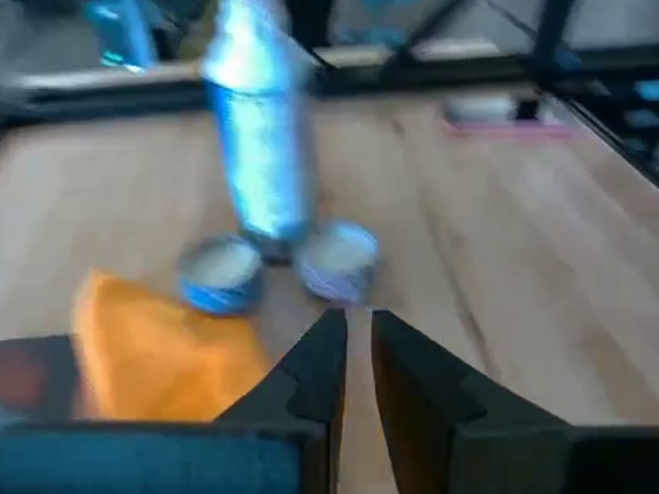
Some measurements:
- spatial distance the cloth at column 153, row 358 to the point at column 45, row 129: 43.3 centimetres
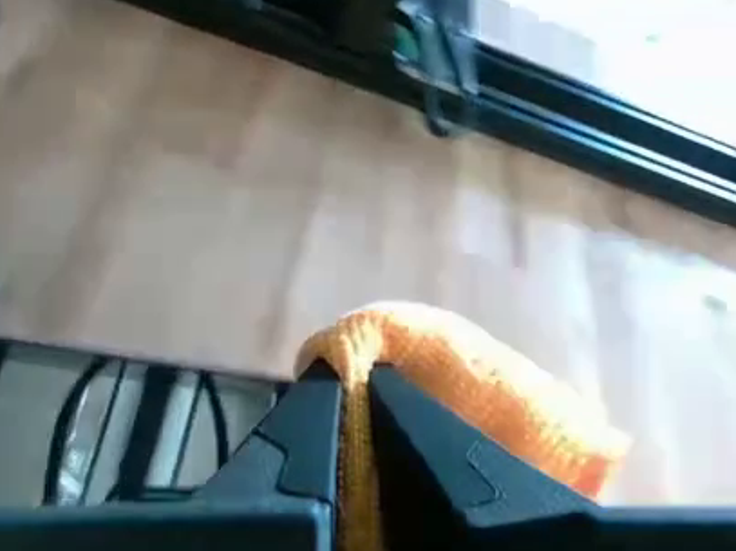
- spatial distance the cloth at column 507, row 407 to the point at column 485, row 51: 37.9 centimetres
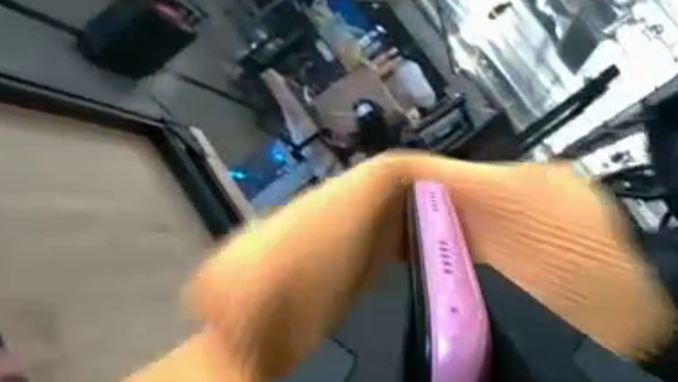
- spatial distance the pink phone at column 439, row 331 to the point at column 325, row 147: 212.4 centimetres
